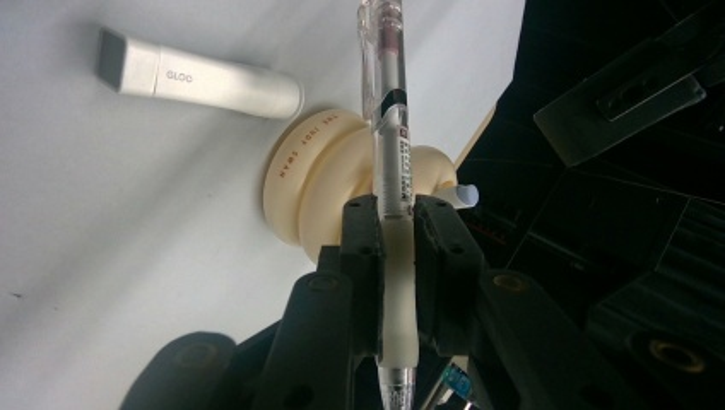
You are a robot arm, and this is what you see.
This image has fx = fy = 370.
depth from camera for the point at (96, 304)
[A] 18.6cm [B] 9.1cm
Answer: A
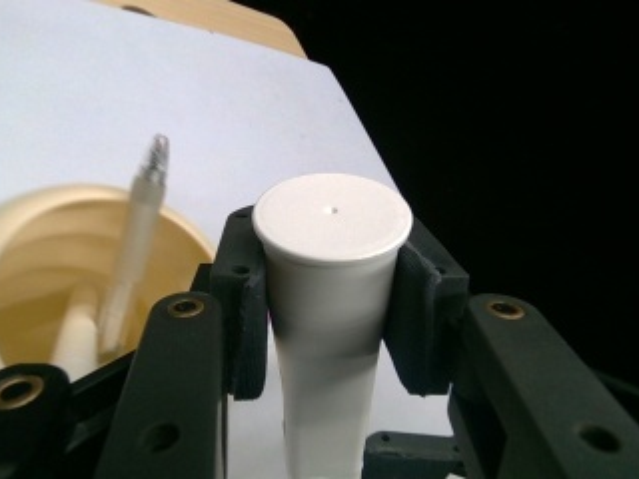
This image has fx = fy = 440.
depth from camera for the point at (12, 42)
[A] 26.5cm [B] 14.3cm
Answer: A
